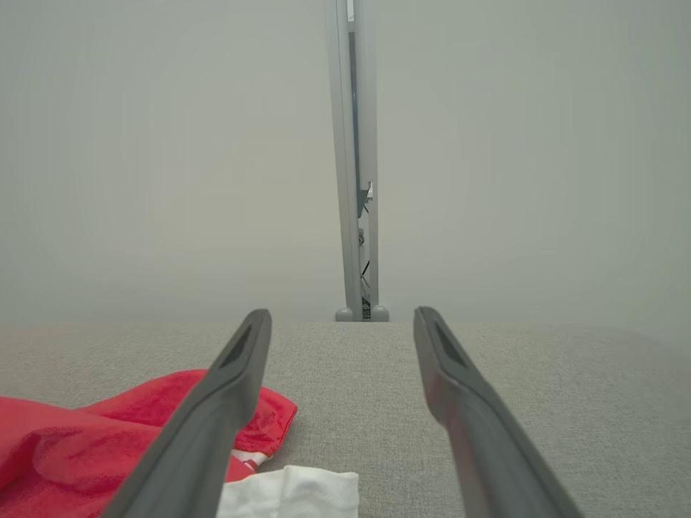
Is the surface at [488, 342] nearer the camera than the surface at [253, 188] is? Answer yes or no. -> Yes.
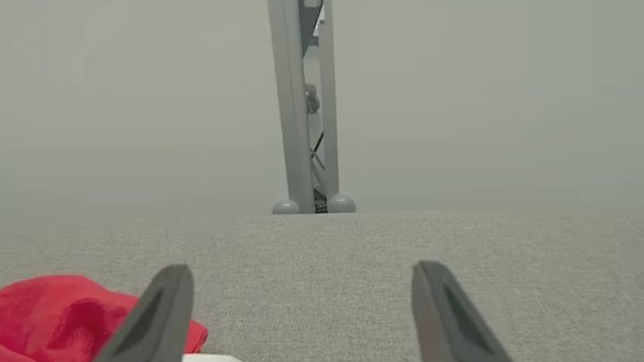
Is the surface at [215, 328] nearer the camera than the surface at [312, 50] is? Answer yes or no. -> Yes.
